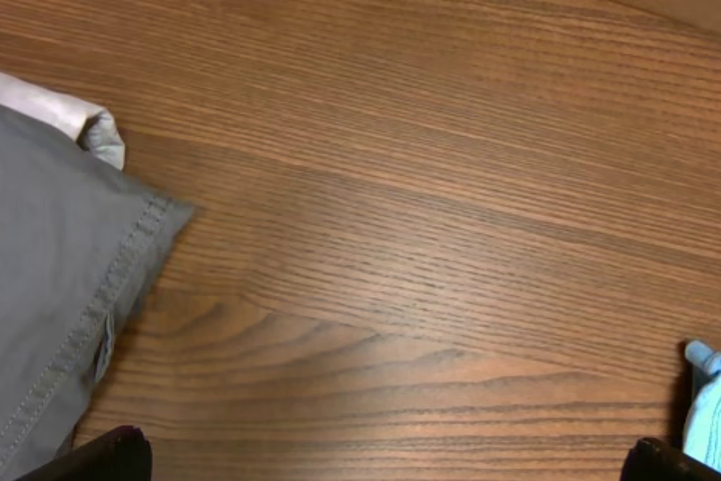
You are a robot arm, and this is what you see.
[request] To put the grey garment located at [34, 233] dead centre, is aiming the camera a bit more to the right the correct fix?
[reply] no
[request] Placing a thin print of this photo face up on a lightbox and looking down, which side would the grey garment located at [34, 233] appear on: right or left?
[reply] left
